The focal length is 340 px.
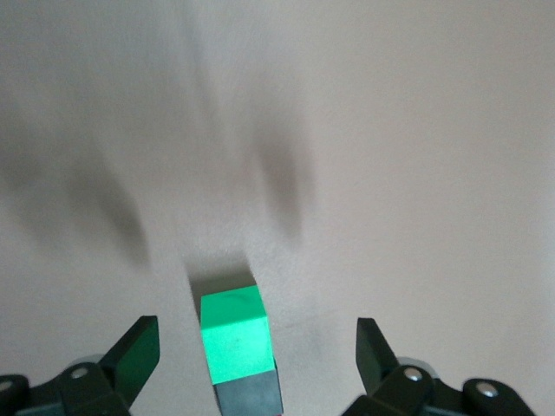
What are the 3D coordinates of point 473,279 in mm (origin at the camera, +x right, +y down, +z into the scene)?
(144, 50, 248)

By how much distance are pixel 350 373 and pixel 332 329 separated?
4.2 centimetres

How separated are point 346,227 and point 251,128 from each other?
0.283ft

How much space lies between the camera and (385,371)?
0.371 feet

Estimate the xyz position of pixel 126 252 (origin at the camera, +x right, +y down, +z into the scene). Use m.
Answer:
(-0.087, 0.023, 0.189)

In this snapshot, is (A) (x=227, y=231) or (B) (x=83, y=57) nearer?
(B) (x=83, y=57)

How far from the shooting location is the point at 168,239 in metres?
0.192

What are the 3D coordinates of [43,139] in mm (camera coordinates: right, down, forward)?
(-118, -36, 166)

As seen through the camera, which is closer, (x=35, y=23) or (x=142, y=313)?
(x=35, y=23)

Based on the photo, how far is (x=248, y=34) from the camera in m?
0.173

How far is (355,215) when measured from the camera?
215 mm

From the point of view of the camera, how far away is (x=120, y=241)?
187 millimetres

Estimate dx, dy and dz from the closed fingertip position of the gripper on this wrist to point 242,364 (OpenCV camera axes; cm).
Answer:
(-1.0, 1.9, 1.3)

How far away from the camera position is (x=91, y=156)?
0.172 meters

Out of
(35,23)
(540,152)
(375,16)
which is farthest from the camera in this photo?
(540,152)

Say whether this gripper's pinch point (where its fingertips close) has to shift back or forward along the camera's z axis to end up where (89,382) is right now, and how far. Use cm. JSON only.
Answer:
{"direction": "back", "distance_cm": 6.5}

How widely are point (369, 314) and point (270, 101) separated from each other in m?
0.158

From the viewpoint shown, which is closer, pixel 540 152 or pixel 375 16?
pixel 375 16

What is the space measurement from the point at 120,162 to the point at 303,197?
10.3 cm

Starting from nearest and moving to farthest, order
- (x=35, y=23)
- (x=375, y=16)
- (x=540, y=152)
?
(x=35, y=23) → (x=375, y=16) → (x=540, y=152)

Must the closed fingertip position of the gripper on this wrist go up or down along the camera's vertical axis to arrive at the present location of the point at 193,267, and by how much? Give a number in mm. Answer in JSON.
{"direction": "up", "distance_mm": 29}

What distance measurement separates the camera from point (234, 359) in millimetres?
176

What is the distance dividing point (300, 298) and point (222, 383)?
7.0 centimetres

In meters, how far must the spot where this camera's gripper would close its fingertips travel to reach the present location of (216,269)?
0.055

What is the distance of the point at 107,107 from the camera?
0.168 metres

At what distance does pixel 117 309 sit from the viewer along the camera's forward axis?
0.645 feet

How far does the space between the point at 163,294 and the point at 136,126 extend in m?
0.098
